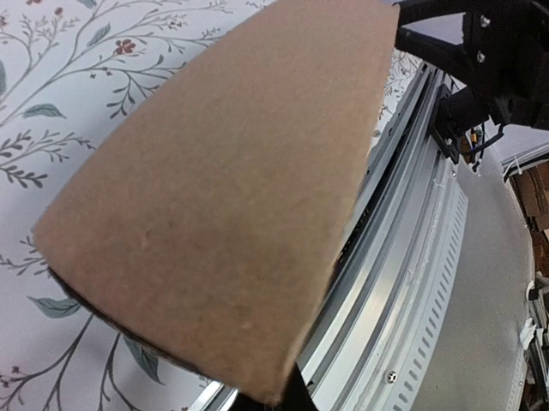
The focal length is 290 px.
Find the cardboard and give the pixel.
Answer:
(232, 197)

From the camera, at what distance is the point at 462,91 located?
1.176ft

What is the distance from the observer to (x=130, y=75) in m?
0.159

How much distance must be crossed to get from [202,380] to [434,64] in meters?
0.213

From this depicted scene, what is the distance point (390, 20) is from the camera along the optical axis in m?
0.111

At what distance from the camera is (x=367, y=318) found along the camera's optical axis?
194 millimetres

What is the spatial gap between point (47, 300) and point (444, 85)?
604 mm

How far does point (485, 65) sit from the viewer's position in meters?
0.116

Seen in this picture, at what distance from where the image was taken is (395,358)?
19.4 cm

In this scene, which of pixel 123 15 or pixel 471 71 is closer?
pixel 471 71

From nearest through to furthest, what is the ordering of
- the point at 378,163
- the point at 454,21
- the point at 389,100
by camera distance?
the point at 378,163 < the point at 389,100 < the point at 454,21

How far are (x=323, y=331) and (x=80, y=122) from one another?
19.4 centimetres

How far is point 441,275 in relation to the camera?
260 millimetres

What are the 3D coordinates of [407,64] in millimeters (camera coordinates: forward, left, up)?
(398, -216, 218)

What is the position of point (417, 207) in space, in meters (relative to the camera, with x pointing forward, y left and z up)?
(0.270, -0.146, -0.007)

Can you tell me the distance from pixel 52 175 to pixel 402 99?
372 mm

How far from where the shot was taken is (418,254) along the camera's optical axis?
0.246 meters

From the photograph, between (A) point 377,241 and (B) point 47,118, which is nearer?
(B) point 47,118
